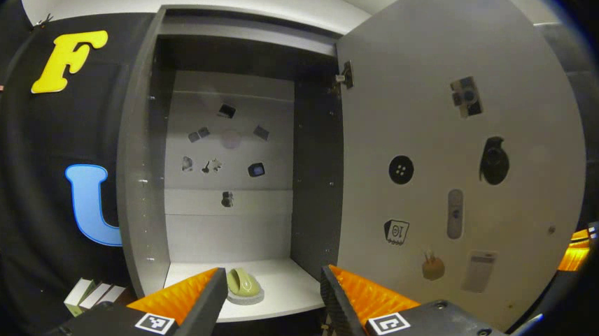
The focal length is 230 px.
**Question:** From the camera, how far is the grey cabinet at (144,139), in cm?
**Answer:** 31.5 centimetres.

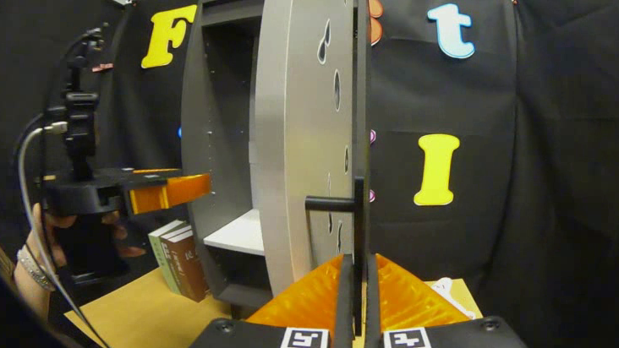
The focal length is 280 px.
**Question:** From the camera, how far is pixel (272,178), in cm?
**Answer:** 11.8 centimetres.

